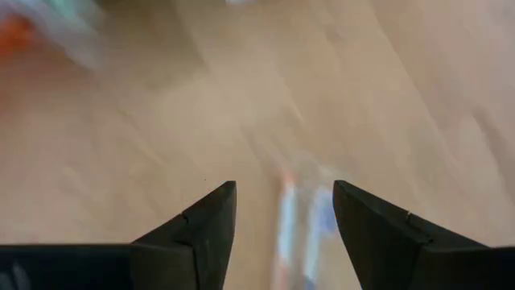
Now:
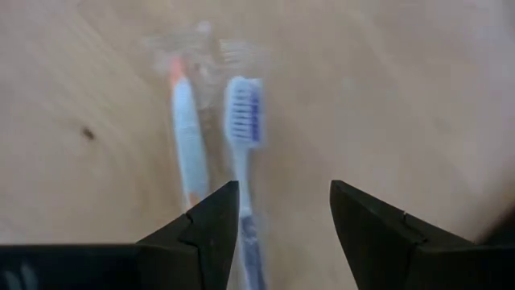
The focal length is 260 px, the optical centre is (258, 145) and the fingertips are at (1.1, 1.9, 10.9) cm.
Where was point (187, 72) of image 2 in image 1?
[295, 180]
